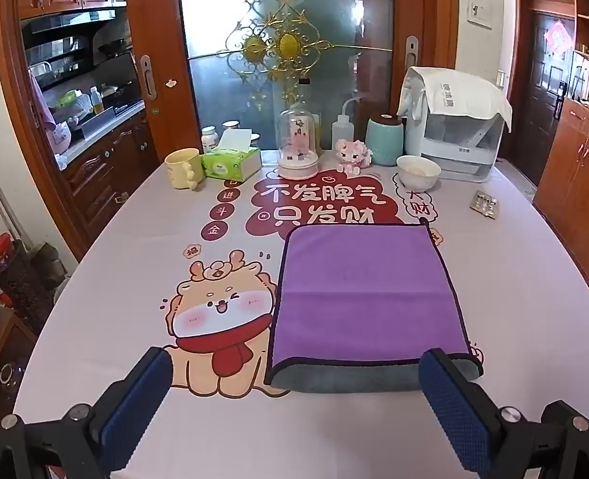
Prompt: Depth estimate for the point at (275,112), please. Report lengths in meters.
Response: Around 0.860 m.

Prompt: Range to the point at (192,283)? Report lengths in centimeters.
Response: Around 47.8 cm.

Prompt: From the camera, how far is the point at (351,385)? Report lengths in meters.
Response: Around 0.325 m.

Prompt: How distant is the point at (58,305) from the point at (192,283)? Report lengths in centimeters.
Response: Around 30.8 cm.

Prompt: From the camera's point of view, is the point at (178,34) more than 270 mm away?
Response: Yes.

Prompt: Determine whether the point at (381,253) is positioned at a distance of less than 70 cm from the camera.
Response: Yes.

